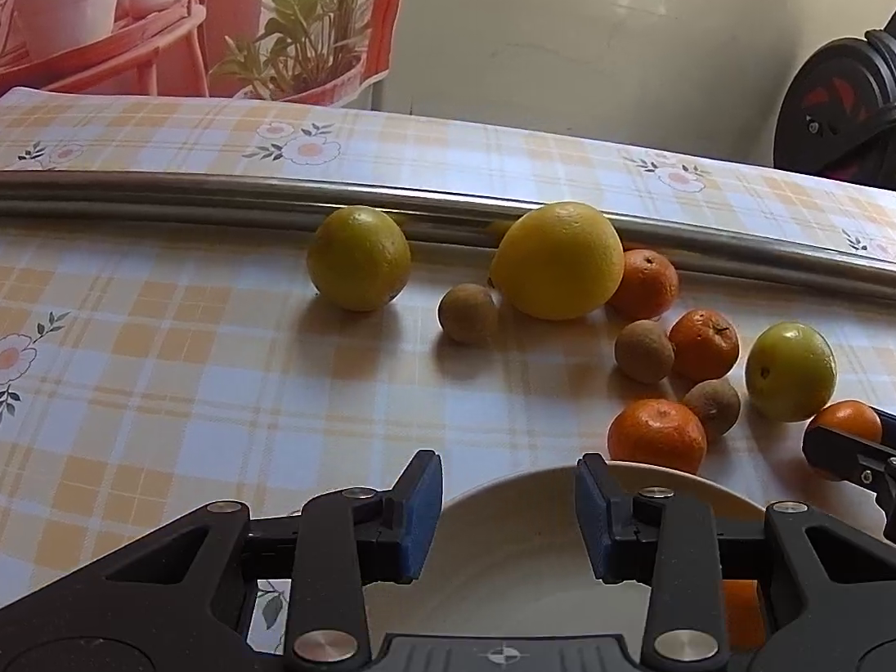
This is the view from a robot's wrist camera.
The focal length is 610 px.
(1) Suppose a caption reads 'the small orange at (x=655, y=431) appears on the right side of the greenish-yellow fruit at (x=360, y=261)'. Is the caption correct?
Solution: Yes.
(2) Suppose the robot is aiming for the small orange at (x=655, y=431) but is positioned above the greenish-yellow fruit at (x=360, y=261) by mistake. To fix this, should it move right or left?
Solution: Right.
